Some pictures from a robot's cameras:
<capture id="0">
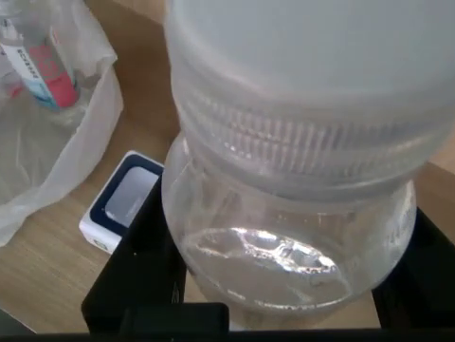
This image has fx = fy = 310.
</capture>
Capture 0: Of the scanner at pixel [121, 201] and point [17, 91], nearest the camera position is the scanner at pixel [121, 201].
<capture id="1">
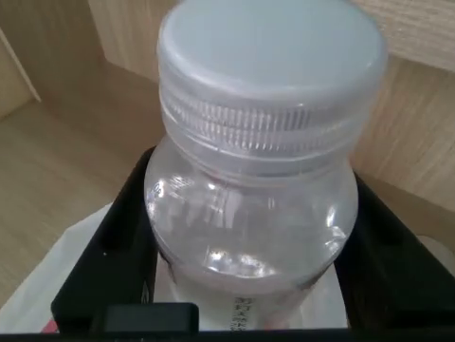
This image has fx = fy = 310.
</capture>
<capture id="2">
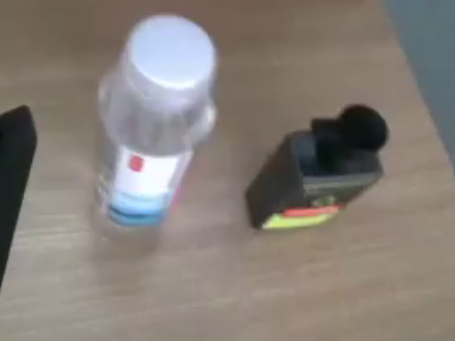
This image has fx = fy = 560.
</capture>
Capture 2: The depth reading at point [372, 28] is 56 centimetres.
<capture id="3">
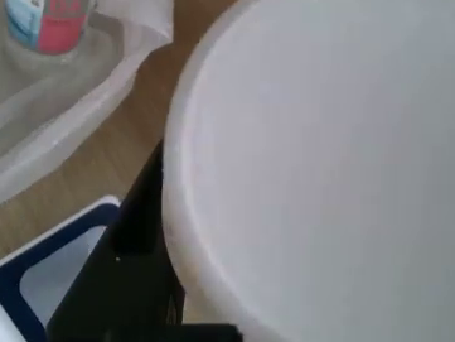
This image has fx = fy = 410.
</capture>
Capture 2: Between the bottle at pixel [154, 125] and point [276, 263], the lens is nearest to the bottle at pixel [154, 125].
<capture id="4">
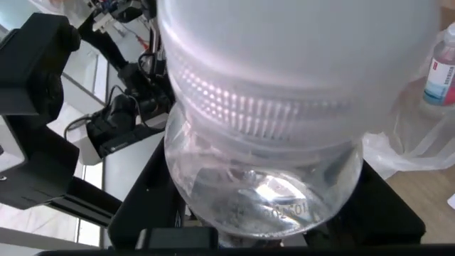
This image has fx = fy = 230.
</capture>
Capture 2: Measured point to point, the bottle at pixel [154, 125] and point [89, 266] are 18 centimetres apart.
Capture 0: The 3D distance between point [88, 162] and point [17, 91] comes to 21 centimetres.
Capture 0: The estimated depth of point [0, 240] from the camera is 37 centimetres.
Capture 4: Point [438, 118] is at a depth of 47 centimetres.
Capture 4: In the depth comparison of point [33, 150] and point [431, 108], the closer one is point [33, 150].
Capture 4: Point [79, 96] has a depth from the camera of 204 centimetres.
